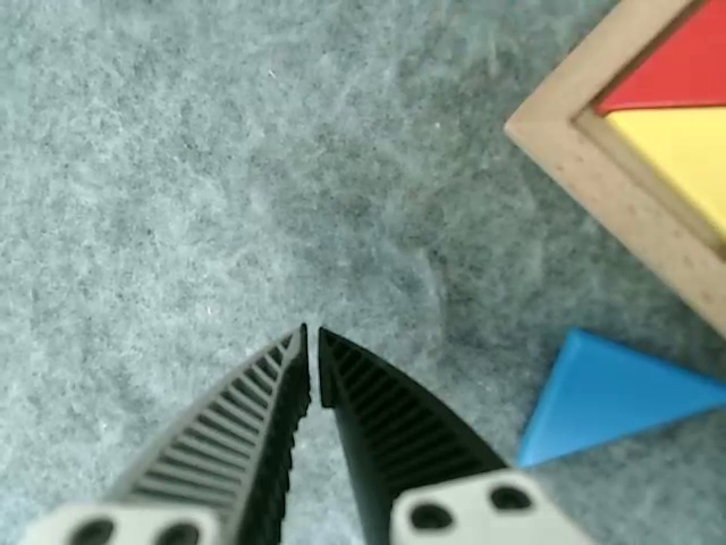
> Could you estimate how much farther the spot at column 86, row 267 is from the camera than the spot at column 646, row 186 in millimetres?
About 48 mm.
> From this vantage point, how far off is the spot at column 177, row 308 in millimetres?
About 157 mm.
> The spot at column 177, row 308 from the spot at column 461, row 195, distance in millimetres?
About 90 mm.
> the depth at the spot at column 461, row 195 in millimetres?
About 134 mm.
> does the spot at column 294, row 55 sit closer to the lens than the spot at column 23, row 459 does
True or false?
True.
> Can you tell how far the spot at column 389, row 212 is from the camera in millimetres?
About 139 mm.
> Measure how far the spot at column 23, row 459 and the spot at column 389, row 212 are from each other. Measure in millimetres.
About 155 mm.
